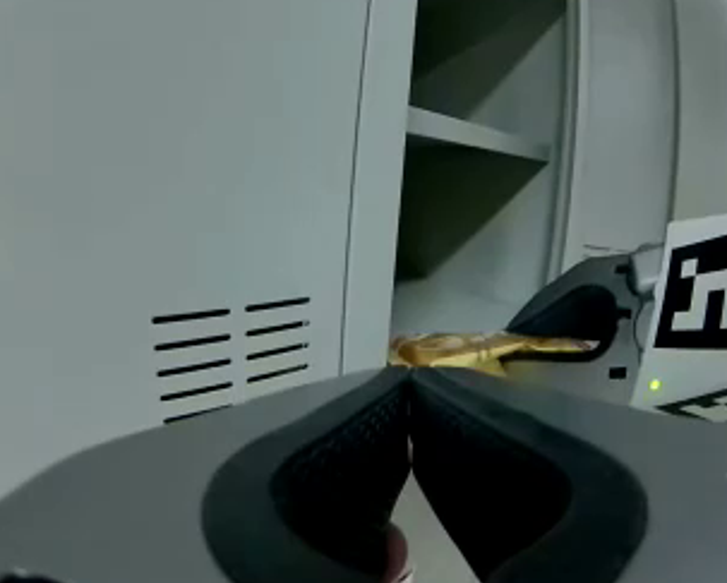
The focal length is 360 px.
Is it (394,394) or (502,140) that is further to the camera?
(502,140)

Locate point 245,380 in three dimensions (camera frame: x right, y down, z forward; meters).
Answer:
(-0.051, 0.040, 0.162)

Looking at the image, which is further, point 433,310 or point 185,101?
point 433,310

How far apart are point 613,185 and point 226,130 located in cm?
35.5

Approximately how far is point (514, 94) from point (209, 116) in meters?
0.414

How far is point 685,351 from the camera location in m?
0.121

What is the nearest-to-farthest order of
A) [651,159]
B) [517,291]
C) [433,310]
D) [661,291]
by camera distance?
1. [661,291]
2. [651,159]
3. [517,291]
4. [433,310]

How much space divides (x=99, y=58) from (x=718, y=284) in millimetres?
246

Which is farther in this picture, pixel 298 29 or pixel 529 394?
pixel 298 29

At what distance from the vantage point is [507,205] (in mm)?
434

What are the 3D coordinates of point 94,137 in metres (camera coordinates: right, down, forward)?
(-0.089, -0.044, 0.098)

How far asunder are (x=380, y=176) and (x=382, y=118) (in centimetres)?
2.8

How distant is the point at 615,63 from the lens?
0.262 m

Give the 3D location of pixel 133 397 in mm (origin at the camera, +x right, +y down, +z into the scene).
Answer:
(-89, 44, 134)

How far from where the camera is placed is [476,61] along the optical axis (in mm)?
420

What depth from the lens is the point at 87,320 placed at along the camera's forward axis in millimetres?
116

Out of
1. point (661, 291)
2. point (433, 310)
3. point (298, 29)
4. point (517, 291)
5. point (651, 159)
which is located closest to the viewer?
point (298, 29)

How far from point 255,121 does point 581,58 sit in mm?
344

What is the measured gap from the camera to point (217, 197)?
129 millimetres

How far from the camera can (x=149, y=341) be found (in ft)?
0.433

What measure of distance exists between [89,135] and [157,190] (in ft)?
0.095

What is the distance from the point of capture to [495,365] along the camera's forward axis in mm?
257

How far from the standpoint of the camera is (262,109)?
126mm
